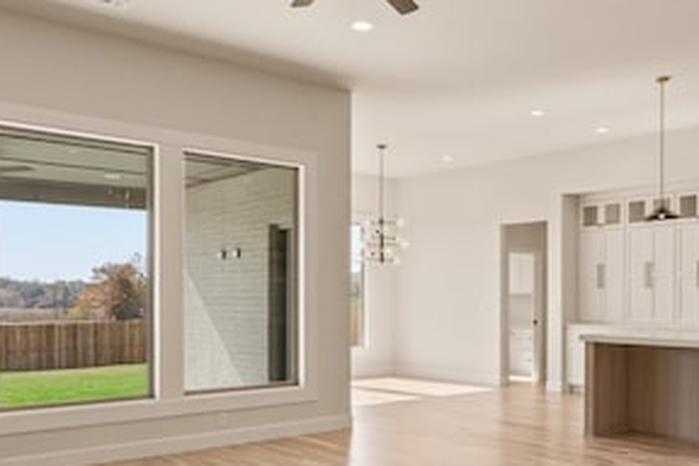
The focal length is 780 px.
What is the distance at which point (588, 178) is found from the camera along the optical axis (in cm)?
1016

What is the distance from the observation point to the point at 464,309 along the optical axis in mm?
11892

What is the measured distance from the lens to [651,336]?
250 inches

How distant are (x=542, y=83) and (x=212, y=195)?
3.24m

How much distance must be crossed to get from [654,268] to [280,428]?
5.27m

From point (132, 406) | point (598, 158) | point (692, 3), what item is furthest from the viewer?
point (598, 158)

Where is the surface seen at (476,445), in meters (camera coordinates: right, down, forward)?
(1.11, 1.85, 6.52)

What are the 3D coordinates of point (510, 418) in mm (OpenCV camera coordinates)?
(1737, 1993, 8019)

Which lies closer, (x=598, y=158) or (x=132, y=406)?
(x=132, y=406)

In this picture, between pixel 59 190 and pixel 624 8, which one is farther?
pixel 59 190

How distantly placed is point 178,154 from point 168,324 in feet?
4.65

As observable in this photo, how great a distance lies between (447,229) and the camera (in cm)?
1235

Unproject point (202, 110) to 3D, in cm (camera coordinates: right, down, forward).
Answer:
(-120, -101, 697)

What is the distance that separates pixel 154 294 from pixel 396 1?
3.58m

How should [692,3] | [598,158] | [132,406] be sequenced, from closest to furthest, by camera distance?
1. [692,3]
2. [132,406]
3. [598,158]

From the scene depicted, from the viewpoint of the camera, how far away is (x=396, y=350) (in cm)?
1309

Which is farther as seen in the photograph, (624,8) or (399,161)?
(399,161)

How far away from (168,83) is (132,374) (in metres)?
2.41

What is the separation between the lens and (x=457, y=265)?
1210cm

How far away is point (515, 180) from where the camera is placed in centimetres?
1121

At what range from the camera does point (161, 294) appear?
21.8 feet

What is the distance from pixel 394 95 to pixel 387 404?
3.69 metres

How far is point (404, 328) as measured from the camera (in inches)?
512
